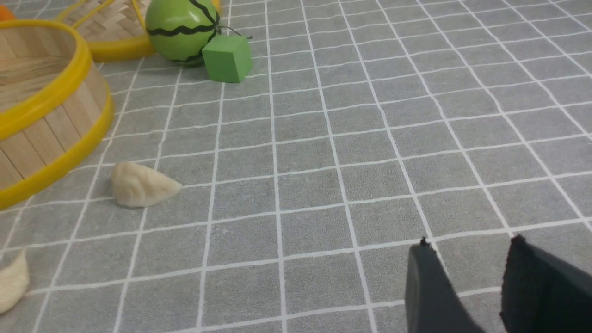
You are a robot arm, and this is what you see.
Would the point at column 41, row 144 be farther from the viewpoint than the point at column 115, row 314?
yes

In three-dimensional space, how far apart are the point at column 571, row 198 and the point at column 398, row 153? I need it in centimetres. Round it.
It comes to 12 cm.

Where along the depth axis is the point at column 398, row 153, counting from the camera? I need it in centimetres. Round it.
Roughly 32 cm.

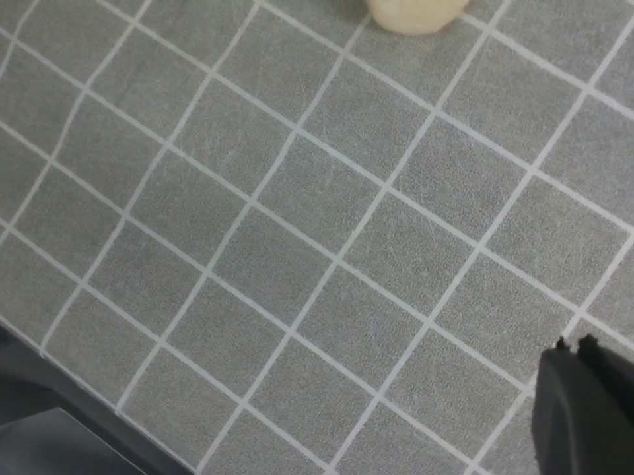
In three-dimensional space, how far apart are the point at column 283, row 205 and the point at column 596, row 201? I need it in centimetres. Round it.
It comes to 13 cm.

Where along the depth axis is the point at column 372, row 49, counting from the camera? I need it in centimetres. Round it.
Roughly 27 cm.

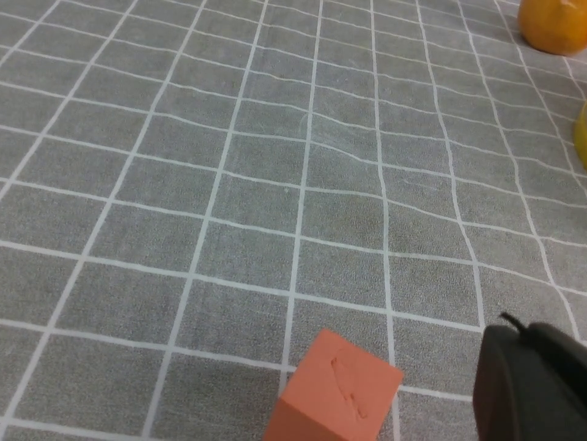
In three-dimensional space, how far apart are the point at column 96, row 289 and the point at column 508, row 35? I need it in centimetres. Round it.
It comes to 48 cm.

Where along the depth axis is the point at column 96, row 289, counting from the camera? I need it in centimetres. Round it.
Roughly 24 cm.

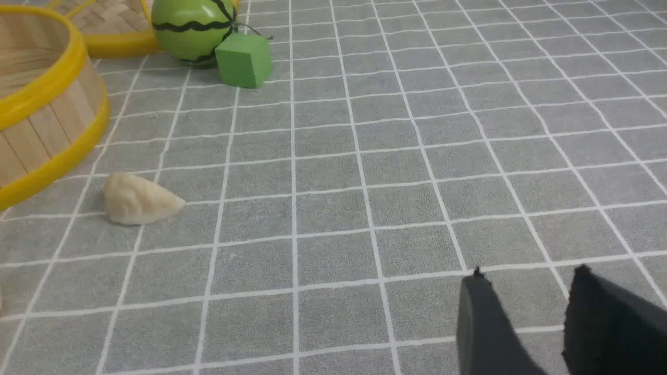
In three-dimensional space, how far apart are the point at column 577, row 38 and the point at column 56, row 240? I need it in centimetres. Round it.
It comes to 47 cm.

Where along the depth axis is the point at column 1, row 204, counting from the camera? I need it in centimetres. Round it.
Roughly 32 cm.

